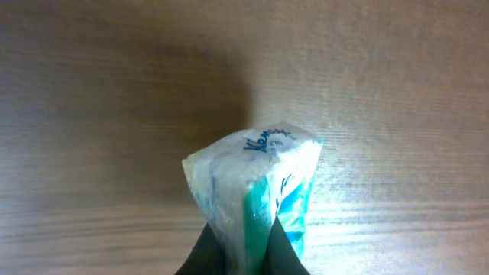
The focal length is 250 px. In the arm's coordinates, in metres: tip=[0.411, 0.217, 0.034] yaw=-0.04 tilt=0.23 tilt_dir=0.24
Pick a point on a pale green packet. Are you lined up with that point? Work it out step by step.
Pale green packet: at (250, 173)
Where the gripper would land: (227, 180)
Gap right in the picture ≈ -0.001 m
Gap up in the picture ≈ 0.033 m
Picture right, in the arm's axes = (cos(yaw), sin(yaw)) = (cos(-0.04), sin(-0.04)) = (0.999, -0.040)
Picture up, in the arm's axes = (-sin(yaw), cos(yaw)) = (0.040, 0.999)
Move = gap right · picture right + gap up · picture up = -0.001 · (0.999, -0.040) + 0.033 · (0.040, 0.999) = (0.000, 0.033) m
New position = tip + move = (0.411, 0.217) + (0.000, 0.033) = (0.411, 0.250) m
Distance to move = √(0.000² + 0.033²) = 0.033 m
Lined up (within 0.02 m)? 0.033 ≥ 0.02, so no
